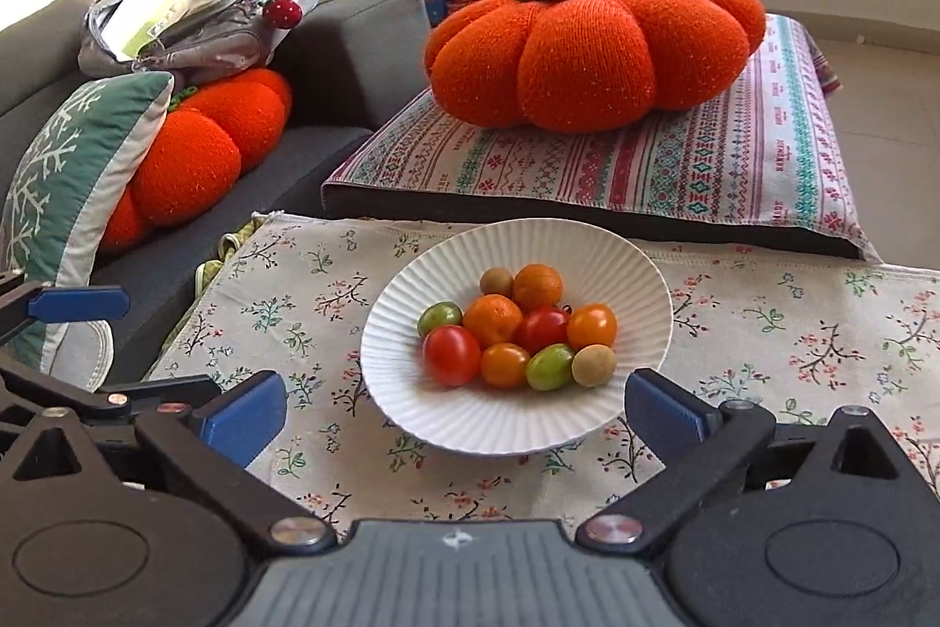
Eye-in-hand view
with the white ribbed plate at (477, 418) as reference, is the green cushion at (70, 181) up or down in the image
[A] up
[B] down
[A] up
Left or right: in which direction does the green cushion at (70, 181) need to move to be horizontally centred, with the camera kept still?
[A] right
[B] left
[A] right
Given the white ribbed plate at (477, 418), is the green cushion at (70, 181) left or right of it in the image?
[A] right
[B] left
[B] left
